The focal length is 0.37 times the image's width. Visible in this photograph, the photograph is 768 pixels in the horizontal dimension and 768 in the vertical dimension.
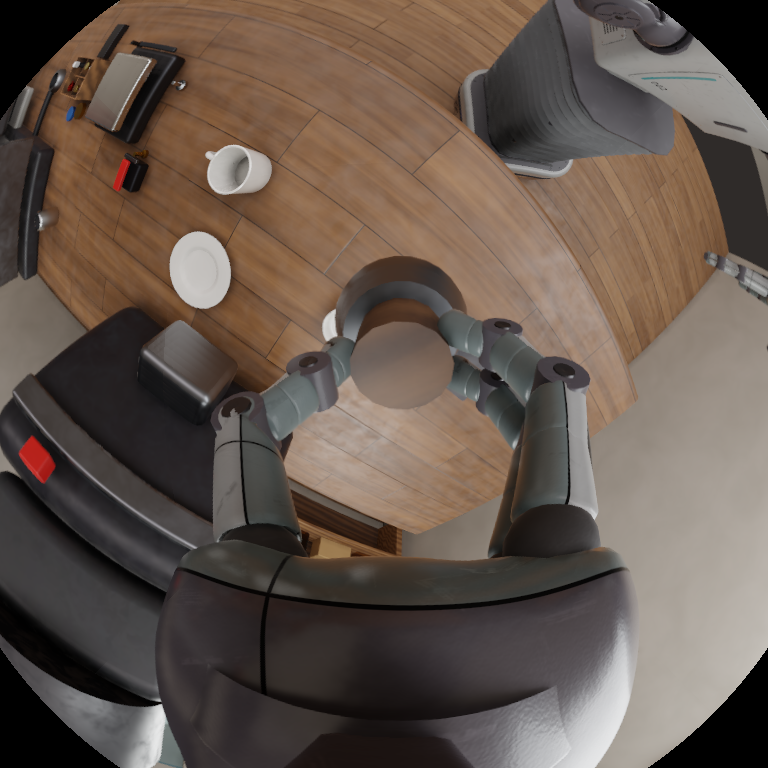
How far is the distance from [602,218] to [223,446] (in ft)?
5.94

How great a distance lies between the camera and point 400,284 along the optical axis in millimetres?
125

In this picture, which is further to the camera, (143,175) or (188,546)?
(143,175)

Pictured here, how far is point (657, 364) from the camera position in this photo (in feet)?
4.25

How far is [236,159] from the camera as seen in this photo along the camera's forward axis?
1.082 ft

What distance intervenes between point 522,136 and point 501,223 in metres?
0.53

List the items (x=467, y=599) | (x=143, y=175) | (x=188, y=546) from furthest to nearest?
(x=143, y=175) → (x=188, y=546) → (x=467, y=599)

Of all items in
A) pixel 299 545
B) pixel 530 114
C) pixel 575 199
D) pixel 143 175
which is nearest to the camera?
pixel 299 545

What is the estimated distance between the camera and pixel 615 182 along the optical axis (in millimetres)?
870

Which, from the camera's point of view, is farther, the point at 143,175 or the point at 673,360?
the point at 673,360

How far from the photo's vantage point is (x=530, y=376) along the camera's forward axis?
7.7cm

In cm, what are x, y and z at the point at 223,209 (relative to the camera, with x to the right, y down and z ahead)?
(-30.5, -33.2, 40.1)

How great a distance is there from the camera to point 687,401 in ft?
3.27

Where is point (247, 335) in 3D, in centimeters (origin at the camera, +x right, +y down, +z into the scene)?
(-30.0, -10.7, 56.2)

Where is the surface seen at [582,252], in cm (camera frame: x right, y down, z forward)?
(108.7, -72.0, 115.1)

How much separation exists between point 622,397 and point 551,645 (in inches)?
35.29

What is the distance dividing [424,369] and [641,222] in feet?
6.47

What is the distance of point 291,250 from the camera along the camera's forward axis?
1.495 ft

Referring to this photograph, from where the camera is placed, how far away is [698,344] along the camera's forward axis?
3.341 ft

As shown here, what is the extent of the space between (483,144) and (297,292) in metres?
0.44

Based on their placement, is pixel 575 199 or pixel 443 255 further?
pixel 575 199

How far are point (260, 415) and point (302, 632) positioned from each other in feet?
0.23

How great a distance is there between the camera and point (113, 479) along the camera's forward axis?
0.852ft
